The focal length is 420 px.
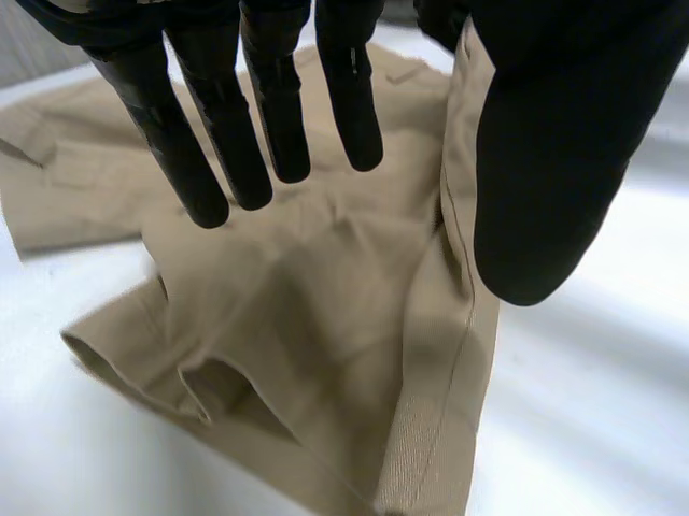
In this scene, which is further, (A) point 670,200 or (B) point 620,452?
(A) point 670,200

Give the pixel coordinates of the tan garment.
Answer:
(323, 355)

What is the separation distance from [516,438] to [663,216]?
0.739ft

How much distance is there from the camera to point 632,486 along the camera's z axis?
0.211 m

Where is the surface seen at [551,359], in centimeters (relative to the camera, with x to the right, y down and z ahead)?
(12.7, 6.0, 25.8)

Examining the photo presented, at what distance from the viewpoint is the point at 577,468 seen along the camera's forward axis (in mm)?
218

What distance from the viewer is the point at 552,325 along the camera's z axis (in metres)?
0.274

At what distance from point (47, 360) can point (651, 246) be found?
42.4 centimetres

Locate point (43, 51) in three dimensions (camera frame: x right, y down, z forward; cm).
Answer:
(-45.6, -31.9, 63.3)

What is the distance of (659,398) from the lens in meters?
0.237

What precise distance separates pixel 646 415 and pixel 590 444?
0.038 meters

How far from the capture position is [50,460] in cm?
22.6

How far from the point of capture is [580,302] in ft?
0.930

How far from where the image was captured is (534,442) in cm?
22.7

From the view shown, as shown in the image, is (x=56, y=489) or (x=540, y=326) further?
(x=540, y=326)

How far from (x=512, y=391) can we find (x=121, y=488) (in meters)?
0.222

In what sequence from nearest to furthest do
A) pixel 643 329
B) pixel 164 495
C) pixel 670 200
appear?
pixel 164 495, pixel 643 329, pixel 670 200

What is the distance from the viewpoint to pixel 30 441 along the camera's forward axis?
232 millimetres
